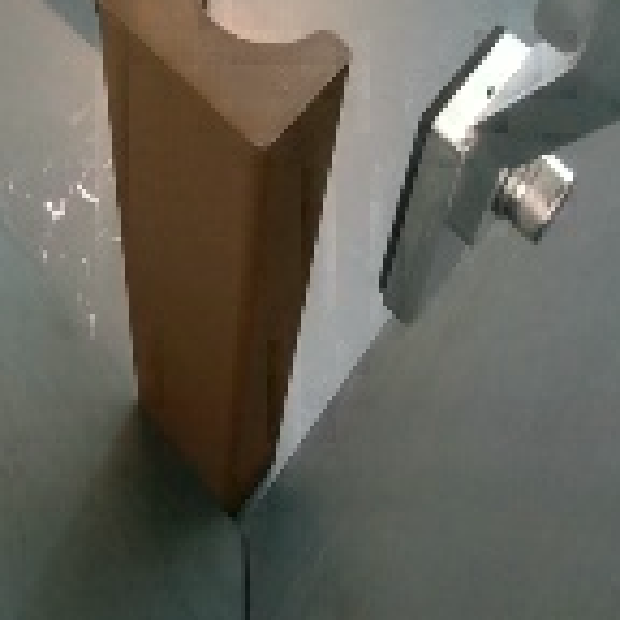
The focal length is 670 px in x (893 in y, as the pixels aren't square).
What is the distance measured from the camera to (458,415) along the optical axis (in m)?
0.214

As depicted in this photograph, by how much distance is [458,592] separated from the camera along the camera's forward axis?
0.170 meters

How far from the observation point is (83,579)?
17.2 cm

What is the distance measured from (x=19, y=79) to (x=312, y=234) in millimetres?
226

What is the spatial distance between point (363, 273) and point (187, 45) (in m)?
0.180

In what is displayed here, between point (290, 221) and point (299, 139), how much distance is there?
19 mm

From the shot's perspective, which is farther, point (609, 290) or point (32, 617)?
point (609, 290)

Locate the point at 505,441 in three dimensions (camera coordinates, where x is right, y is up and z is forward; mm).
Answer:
(53, -27, 195)

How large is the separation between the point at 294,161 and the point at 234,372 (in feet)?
0.188

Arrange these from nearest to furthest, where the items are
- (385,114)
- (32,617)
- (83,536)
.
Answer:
1. (32,617)
2. (83,536)
3. (385,114)

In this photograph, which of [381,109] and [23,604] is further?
[381,109]

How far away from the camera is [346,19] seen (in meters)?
0.364

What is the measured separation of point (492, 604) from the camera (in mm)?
162

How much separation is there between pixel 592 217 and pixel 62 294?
0.204 m

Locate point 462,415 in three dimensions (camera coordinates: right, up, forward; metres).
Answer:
(0.045, -0.023, 0.213)

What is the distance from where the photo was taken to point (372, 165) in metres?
0.324

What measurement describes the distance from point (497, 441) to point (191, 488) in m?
0.099

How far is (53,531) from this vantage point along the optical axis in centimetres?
17.6

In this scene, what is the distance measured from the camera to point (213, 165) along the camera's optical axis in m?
0.131

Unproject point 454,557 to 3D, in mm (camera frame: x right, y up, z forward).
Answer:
(35, -46, 178)

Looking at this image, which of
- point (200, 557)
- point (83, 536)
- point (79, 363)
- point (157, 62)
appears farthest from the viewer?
point (79, 363)

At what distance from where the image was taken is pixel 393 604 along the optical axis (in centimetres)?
17.7

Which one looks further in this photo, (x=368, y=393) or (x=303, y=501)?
(x=368, y=393)
